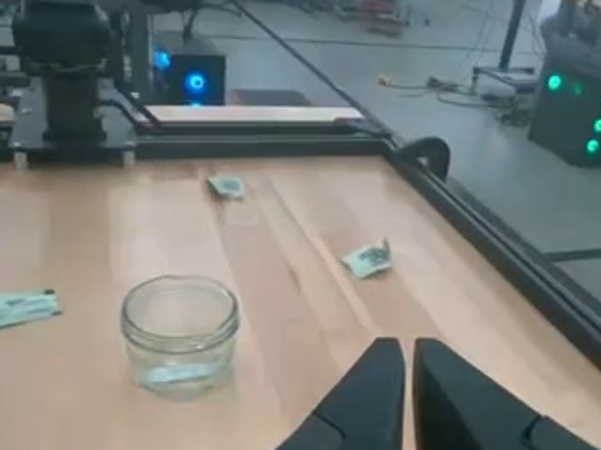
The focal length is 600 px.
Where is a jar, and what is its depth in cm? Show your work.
Position in the image: (180, 310)
Opposite edges: (179, 276), (179, 393)
Size in pixels = 393 - 276 = 117 px
Real size ≈ 7.7 cm
Distance from the camera = focal length × real size / size in pixels = 600 × 7.7 / 117 = 39.5 cm
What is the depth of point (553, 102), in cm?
368.8
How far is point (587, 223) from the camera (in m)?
2.884
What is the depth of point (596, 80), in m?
3.460
